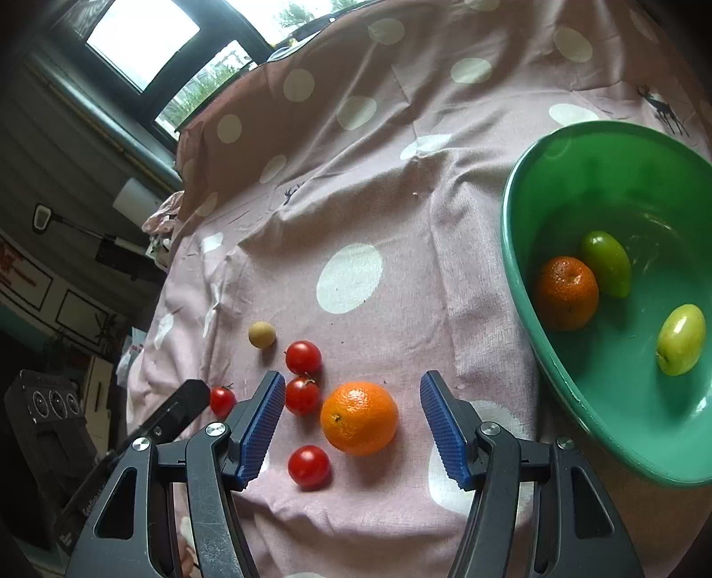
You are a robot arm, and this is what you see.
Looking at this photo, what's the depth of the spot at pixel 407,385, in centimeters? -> 17.2
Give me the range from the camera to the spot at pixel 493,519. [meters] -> 0.041
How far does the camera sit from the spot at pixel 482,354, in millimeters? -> 132
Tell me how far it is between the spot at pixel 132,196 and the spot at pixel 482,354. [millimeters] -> 1301
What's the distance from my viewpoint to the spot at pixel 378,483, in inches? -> 5.7
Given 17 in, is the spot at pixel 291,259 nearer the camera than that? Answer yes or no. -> yes
